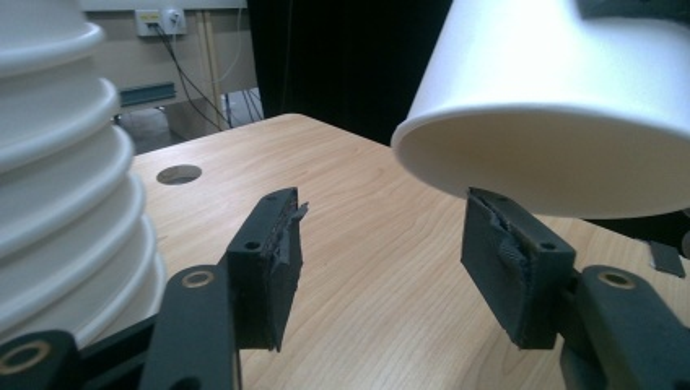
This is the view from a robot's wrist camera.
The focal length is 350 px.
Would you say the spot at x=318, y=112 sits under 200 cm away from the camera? yes
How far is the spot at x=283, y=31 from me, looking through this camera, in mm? 1335 mm
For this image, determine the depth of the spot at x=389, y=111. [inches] 49.2 in
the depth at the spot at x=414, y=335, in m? 0.241 m
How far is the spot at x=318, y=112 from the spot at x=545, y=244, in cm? 145.0 cm
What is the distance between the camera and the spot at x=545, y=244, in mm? 74 mm
